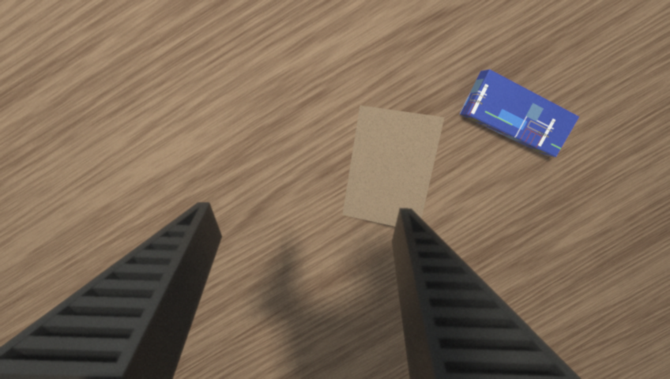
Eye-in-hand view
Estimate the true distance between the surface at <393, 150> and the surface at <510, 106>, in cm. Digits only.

9

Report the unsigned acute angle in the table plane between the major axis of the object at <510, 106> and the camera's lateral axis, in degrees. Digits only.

23

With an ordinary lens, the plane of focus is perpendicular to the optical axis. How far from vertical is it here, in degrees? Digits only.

74

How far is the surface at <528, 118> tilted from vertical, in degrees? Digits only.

90

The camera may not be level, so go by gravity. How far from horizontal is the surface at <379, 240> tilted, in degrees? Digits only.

0

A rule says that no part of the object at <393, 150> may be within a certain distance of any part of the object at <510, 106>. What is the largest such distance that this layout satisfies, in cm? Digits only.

2

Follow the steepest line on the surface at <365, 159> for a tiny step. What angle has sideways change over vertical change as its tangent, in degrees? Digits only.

70

